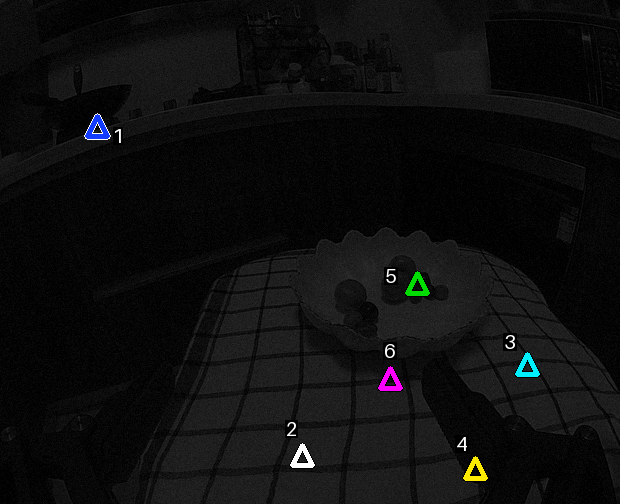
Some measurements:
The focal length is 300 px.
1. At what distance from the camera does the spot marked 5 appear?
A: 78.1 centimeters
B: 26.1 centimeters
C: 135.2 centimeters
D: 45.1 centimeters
D: 45.1 centimeters
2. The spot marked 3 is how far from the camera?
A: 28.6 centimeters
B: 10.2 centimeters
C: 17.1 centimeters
A: 28.6 centimeters
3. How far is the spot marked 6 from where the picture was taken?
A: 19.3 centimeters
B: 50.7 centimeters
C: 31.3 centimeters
C: 31.3 centimeters
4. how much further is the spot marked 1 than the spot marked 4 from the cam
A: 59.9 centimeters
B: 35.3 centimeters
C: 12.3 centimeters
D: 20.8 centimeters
A: 59.9 centimeters
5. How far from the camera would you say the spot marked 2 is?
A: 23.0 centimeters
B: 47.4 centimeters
A: 23.0 centimeters
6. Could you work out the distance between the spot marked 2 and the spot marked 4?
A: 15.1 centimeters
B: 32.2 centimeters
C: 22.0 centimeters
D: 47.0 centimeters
C: 22.0 centimeters
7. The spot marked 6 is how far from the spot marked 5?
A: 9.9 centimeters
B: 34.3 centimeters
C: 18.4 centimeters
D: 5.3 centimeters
C: 18.4 centimeters
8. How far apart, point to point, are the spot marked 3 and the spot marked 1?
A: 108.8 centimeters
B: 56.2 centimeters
A: 108.8 centimeters
